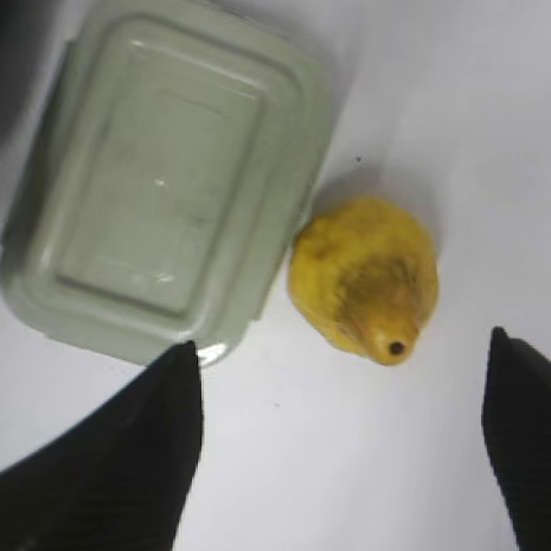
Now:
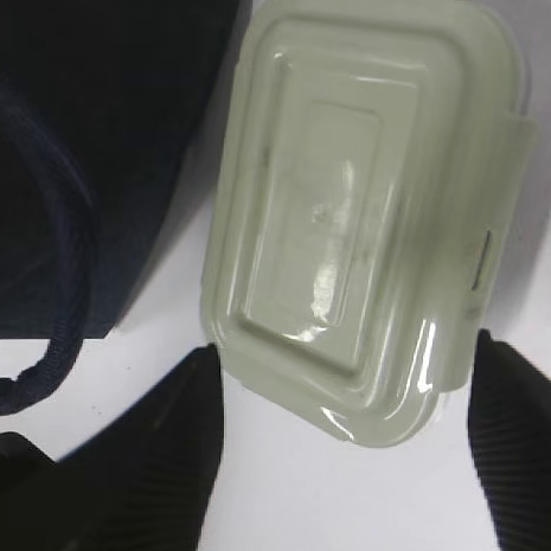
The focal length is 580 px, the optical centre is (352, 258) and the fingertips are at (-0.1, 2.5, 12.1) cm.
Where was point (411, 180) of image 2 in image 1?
[247, 171]
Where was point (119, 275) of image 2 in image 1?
out of view
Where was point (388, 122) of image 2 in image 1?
[230, 123]
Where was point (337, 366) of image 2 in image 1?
[165, 310]
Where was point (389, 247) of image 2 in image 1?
[223, 217]
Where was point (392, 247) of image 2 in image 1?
[226, 217]
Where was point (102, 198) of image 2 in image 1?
out of view
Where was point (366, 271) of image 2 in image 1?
[201, 235]
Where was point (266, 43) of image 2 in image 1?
[118, 32]
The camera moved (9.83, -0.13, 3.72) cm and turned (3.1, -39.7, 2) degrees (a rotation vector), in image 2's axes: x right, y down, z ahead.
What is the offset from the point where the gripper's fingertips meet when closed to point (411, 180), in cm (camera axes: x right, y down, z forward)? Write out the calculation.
Match in image 1: (247, 171)
Lens distortion: small
Corrected for the turn = (247, 171) rotated by (-3.1, 39.7, -2) degrees = (675, 191)
Disparity in x = 675 - 411 = 264 px
Pixels from centre = 675 - 352 = 323 px
Depth = (focal length * move right - pixels from centre * move ahead) / disparity = (580 * 9.83 - 323 * 3.72) / 264 = (5701.4 - 1201.56) / 264 = 4499.84 / 264 = 17.0 cm
Right of the camera = (x - centre x) * depth / focal length = (411 - 352) * 17.0 / 580 = 1.7 cm
Down from the camera = (y - centre y) * depth / focal length = (180 - 258) * 17.0 / 580 = -2.3 cm
Offset = (right, down, depth) - fingertips = (1.7, -2.3, 17.0) - (-0.1, 2.5, 12.1) = (1.8, -4.8, 4.9) cm
Between the fingers? no
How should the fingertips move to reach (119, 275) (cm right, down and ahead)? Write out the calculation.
Match in image 1: out of view, so can't triangulate
Depth ~ 29.7 cm
Right of the camera = (x - centre x) * depth / focal length = (119 - 352) * 29.7 / 580 = -11.9 cm
Down from the camera = (y - centre y) * depth / focal length = (275 - 258) * 29.7 / 580 = 0.9 cm
Offset = (right, down, depth) - fingertips = (-11.9, 0.9, 29.7) - (-0.1, 2.5, 12.1) = (-11.8, -1.6, 17.6) cm
Between the fingers? no
